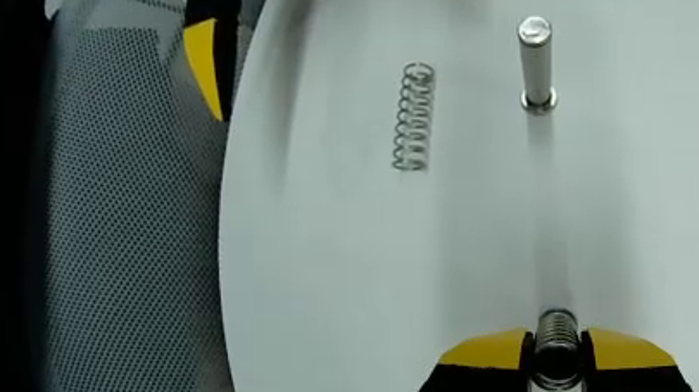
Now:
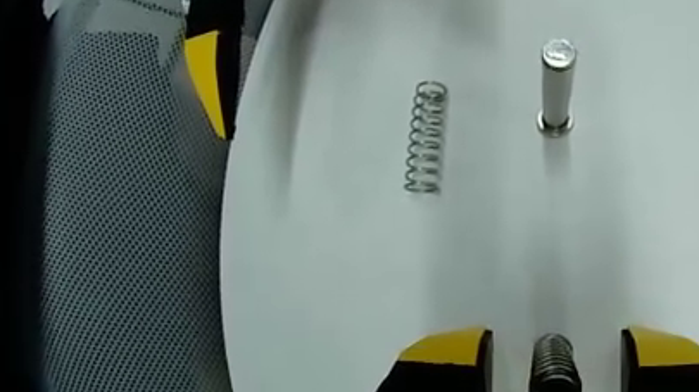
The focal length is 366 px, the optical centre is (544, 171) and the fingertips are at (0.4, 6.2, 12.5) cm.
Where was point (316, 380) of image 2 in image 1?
[314, 363]
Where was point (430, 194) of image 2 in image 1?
[418, 171]
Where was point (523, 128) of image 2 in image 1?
[509, 106]
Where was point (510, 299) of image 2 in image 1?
[500, 279]
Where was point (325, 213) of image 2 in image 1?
[319, 192]
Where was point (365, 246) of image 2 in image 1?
[356, 224]
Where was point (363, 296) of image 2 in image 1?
[356, 275]
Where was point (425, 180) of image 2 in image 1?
[412, 158]
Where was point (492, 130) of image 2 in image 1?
[478, 109]
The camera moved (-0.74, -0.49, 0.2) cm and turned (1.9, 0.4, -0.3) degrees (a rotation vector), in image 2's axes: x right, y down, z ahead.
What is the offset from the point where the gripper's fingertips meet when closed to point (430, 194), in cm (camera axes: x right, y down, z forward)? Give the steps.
Match in image 1: (418, 171)
Lens distortion: too large to triangulate
Depth ≈ 16.1 cm
Right of the camera ≈ -5.2 cm
Down from the camera ≈ 1.0 cm
From the fingertips = (right, down, depth) − fingertips = (-5.2, 1.0, 16.1) − (0.4, 6.2, 12.5) = (-5.6, -5.2, 3.6) cm
If I closed now, would that point be between the fingertips? no
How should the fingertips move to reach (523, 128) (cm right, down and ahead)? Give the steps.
Match in image 1: (509, 106)
Lens distortion: small
Without the rotation = (509, 106) rotated by (-1.9, -0.4, 0.3) degrees = (507, 118)
Disparity in x = 507 − 523 = -16 px
Pixels from centre = 507 − 544 = -37 px
Depth = (focal length × move right − pixels from centre × move ahead) ÷ disparity = (366 × (-0.74) − (-37) × 0.2) ÷ (-16) = (-270.84 − (-7.4)) ÷ (-16) = -263.44 ÷ (-16) = 16.5 cm
Right of the camera = (x − centre x) × depth ÷ focal length = (523 − 544) × 16.5 ÷ 366 = -0.9 cm
Down from the camera = (y − centre y) × depth ÷ focal length = (128 − 171) × 16.5 ÷ 366 = -1.9 cm
From the fingertips = (right, down, depth) − fingertips = (-0.9, -1.9, 16.5) − (0.4, 6.2, 12.5) = (-1.3, -8.1, 4.0) cm
If I closed now, would that point be between the fingertips? no
